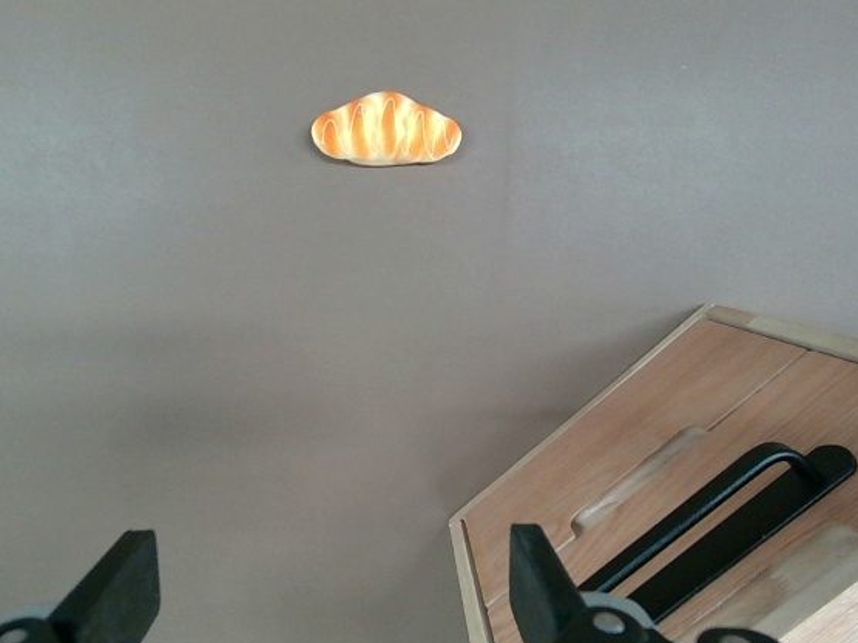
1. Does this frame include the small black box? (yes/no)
no
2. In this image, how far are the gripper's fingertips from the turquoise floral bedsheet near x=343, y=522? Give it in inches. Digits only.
not in frame
3. What is the distance between the camera and the handle near x=735, y=526? Give it in inches. Digits only.
13.4
4. Please state the horizontal and vertical adjustment that aligns the gripper's axis with the croissant near x=386, y=133. Give it in inches. Digits only. Positive means left and down.
(-1.0, -5.8)
